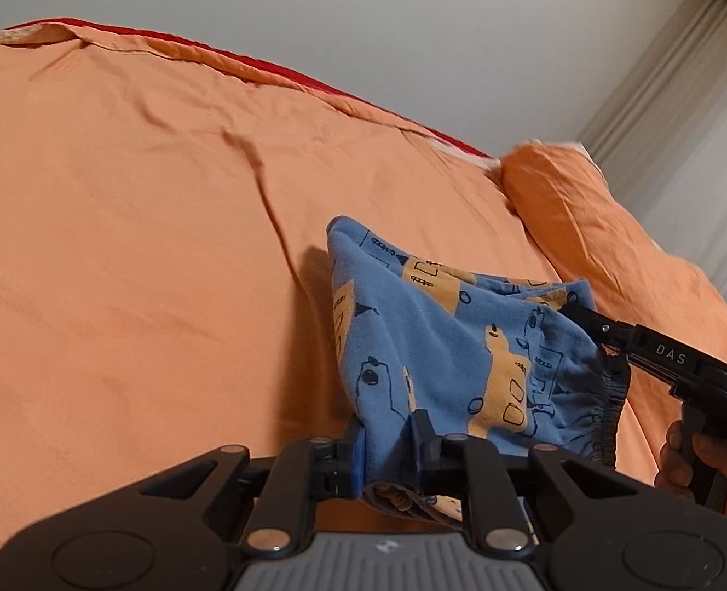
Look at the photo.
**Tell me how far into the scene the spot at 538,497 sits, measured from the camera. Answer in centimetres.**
7.8 cm.

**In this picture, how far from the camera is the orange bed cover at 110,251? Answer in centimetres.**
22.6 cm.

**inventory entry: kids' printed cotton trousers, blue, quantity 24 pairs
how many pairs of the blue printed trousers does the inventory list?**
the inventory lists 24 pairs.

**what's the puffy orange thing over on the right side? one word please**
pillow

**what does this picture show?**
two black grippers are holding a folded blue garment with yellow and black drawings on it over an orange bed cover.

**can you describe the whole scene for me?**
a blue piece of clothing with a yellow and black cartoon print is being held by a black gripper in front and another one on the right, with a hand visible on the right one. they're over a bed with an orange cover that has a red edge, and there's an orange pillow to the right. behind it are a plain grey wall and what looks like a pale curtain.

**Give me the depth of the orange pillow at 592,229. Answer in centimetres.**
55.3 cm.

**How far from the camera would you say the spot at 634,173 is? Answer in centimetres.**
198.3 cm.

